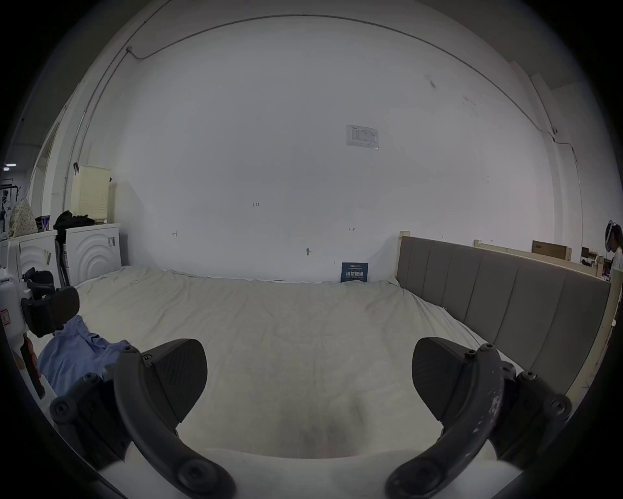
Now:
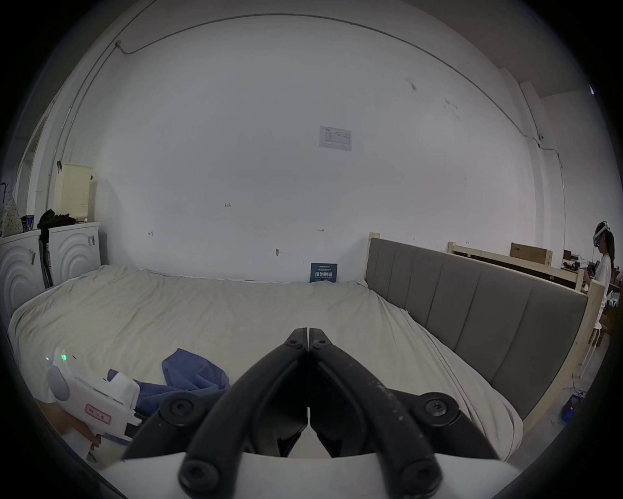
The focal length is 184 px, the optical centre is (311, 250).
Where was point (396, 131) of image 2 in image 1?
[419, 129]
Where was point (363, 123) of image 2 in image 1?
[388, 122]
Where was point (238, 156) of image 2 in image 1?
[265, 155]
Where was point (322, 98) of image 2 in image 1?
[346, 97]
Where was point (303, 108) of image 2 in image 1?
[328, 107]
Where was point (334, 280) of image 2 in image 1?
[365, 279]
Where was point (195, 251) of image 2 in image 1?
[222, 252]
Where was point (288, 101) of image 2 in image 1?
[313, 100]
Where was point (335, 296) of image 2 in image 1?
[370, 296]
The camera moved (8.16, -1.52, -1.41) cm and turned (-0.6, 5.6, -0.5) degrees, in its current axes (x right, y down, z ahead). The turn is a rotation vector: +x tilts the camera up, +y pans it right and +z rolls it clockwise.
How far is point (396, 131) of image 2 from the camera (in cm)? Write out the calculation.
In image 1: (419, 129)
Lens distortion: too large to triangulate
Depth ~ 114.0 cm
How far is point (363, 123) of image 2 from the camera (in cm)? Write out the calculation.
In image 1: (388, 122)
Lens distortion: too large to triangulate
Depth ~ 110.4 cm
